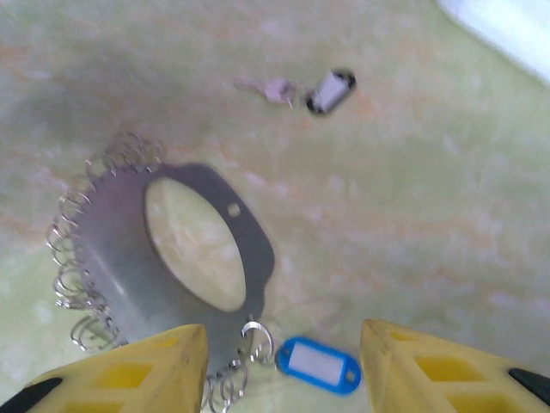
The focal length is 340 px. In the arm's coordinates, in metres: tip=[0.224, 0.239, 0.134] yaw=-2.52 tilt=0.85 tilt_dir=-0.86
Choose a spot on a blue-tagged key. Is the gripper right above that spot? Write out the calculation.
Blue-tagged key: pixel (318, 364)
Where the gripper would land: (303, 346)
Offset right in the image: about 0.008 m
Offset up in the image: about -0.009 m
Image right, in the arm's axes = (cos(yaw), sin(yaw)) = (cos(-2.52), sin(-2.52)) = (-0.813, -0.582)
Image up, in the arm's axes = (-sin(yaw), cos(yaw)) = (0.582, -0.813)
Move = offset right * image right + offset up * image up = 0.008 * (-0.813, -0.582) + (-0.009) * (0.582, -0.813) = (-0.012, 0.003) m
New position = tip + move = (0.224, 0.239) + (-0.012, 0.003) = (0.212, 0.242) m
Distance to move = sqrt((-0.012)^2 + 0.003^2) = 0.012 m
Lined up (within 0.02 m)? 0.012 < 0.02, so yes
